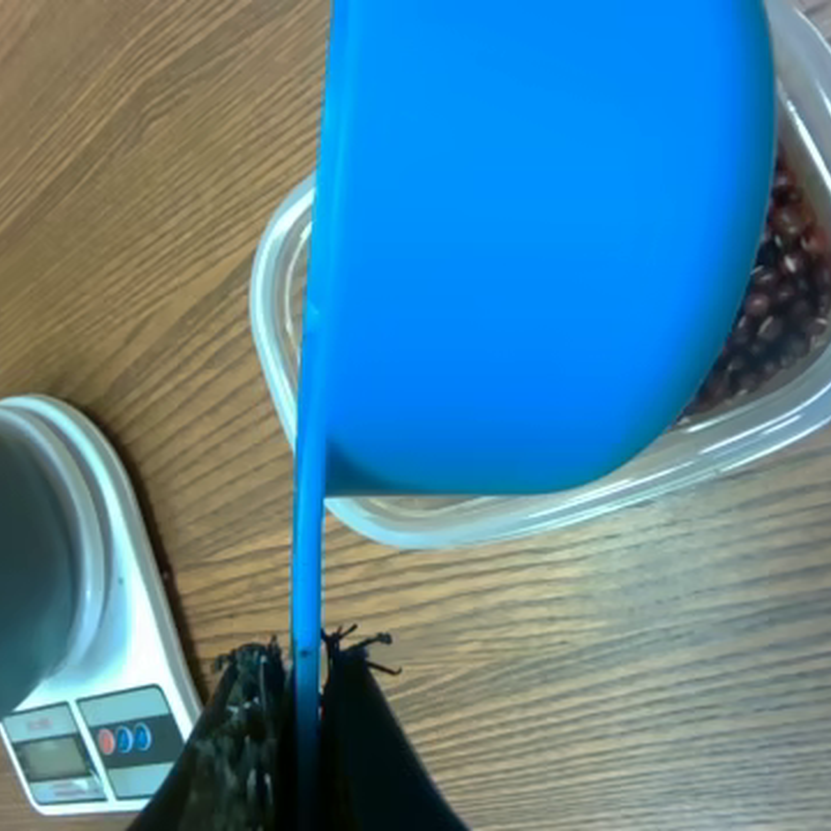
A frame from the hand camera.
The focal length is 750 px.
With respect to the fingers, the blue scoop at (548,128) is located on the right.
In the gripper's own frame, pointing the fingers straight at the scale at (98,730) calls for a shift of 0.114 meters to the left and 0.233 meters down.
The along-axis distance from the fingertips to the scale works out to 0.205 meters.
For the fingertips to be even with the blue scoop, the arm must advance 0.009 meters.
